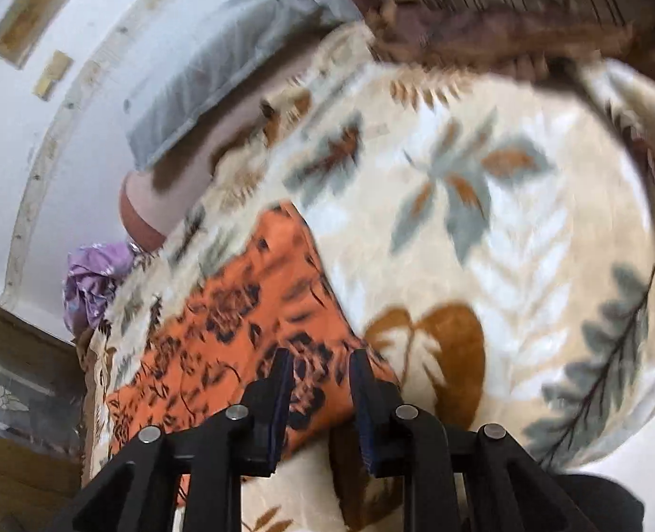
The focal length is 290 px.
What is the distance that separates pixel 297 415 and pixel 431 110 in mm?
315

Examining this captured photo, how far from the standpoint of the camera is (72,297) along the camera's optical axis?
25.09 inches

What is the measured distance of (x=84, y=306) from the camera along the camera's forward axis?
659 mm

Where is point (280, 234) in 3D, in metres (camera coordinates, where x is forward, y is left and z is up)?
(0.289, 0.047, 0.032)

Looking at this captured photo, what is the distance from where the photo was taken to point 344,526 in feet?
0.43

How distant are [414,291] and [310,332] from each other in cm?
7.6

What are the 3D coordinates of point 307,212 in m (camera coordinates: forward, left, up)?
(0.328, 0.022, 0.060)

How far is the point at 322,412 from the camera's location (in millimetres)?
160

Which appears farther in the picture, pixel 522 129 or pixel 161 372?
pixel 161 372

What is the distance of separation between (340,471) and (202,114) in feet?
2.21

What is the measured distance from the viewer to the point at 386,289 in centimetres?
21.0

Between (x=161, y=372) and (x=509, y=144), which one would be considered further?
(x=161, y=372)

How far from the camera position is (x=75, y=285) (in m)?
0.63

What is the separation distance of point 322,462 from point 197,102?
2.116ft

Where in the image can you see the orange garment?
(236, 324)

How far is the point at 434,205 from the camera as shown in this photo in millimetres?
216

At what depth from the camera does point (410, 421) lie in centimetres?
7.1

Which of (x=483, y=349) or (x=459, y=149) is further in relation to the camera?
(x=459, y=149)
